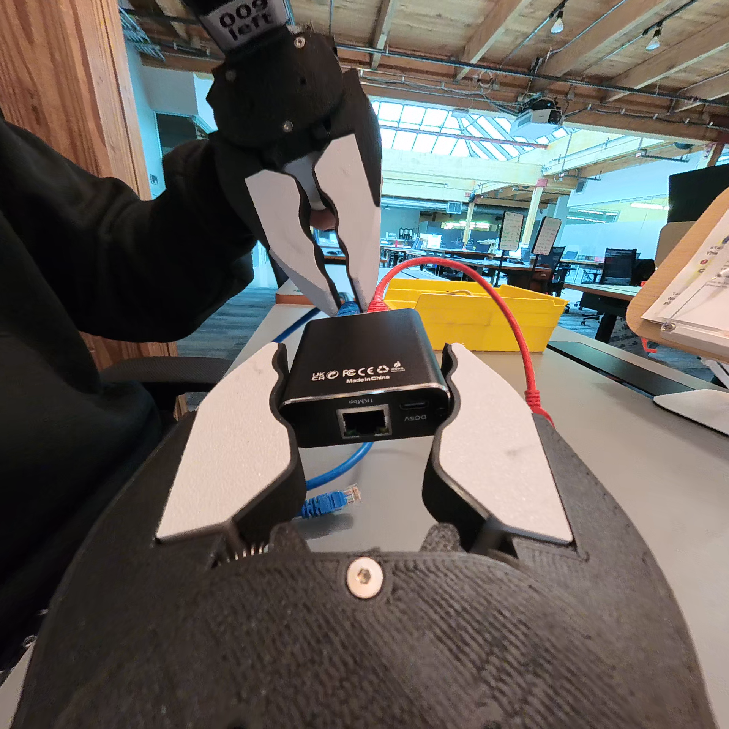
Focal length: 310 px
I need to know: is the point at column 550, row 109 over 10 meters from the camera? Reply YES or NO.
NO

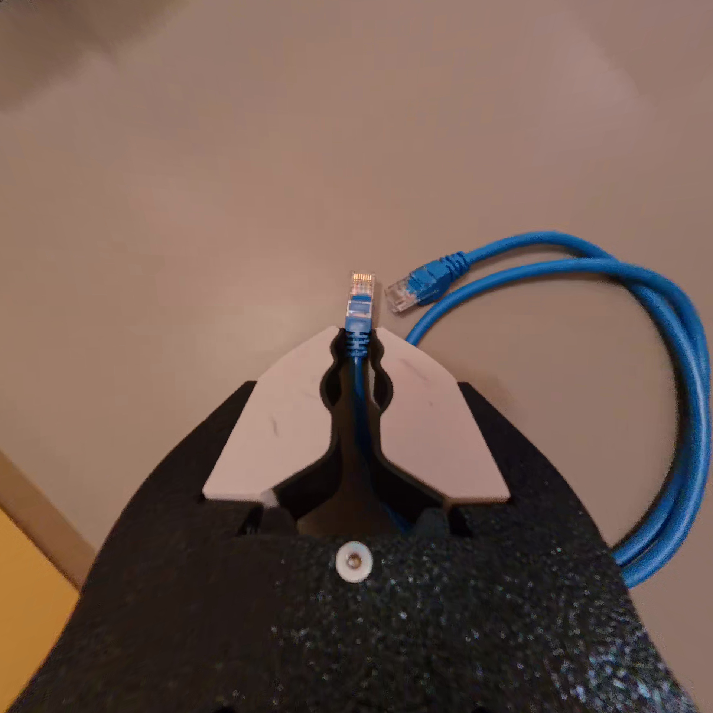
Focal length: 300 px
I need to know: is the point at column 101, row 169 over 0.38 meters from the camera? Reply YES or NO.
NO

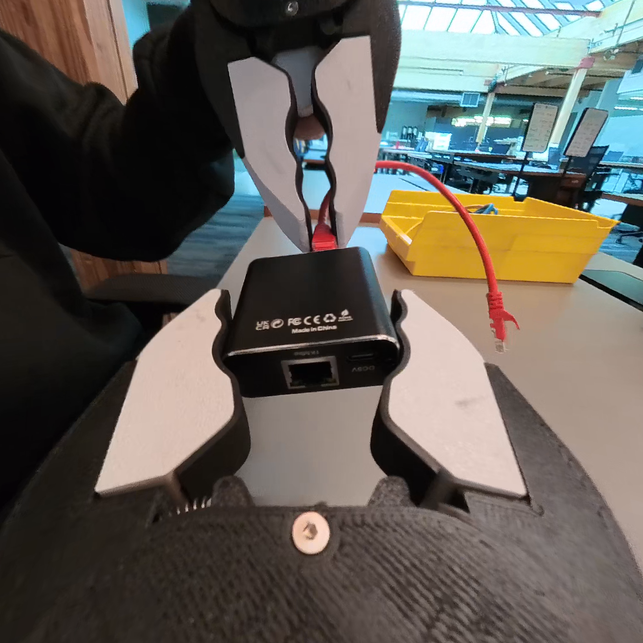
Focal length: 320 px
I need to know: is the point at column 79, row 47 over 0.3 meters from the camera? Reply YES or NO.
YES

